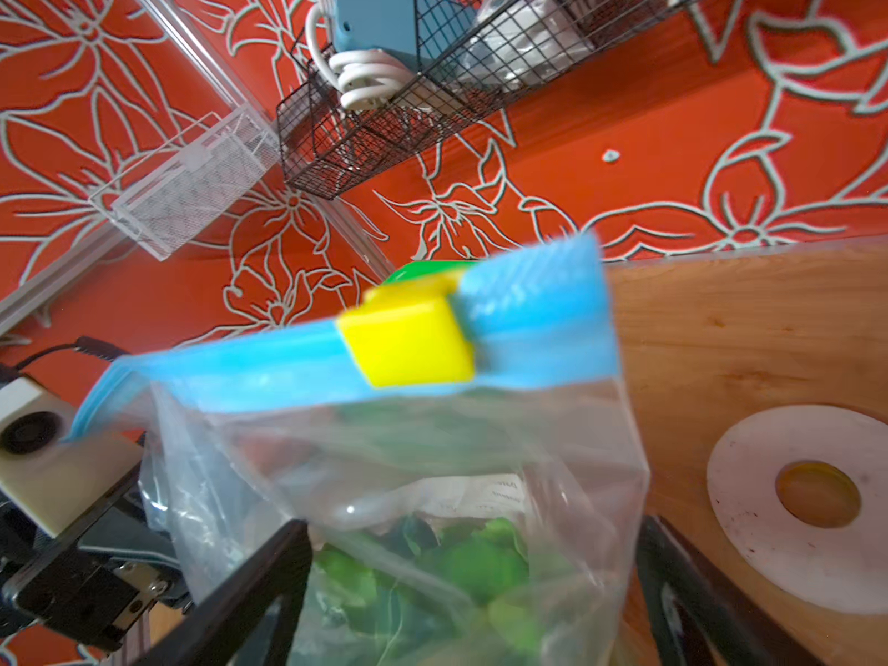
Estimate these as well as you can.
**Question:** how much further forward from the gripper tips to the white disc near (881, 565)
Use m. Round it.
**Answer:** Roughly 0.07 m ahead of the tips.

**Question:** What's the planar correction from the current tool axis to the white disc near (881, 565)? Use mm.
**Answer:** Move 228 mm to the right and 120 mm down.

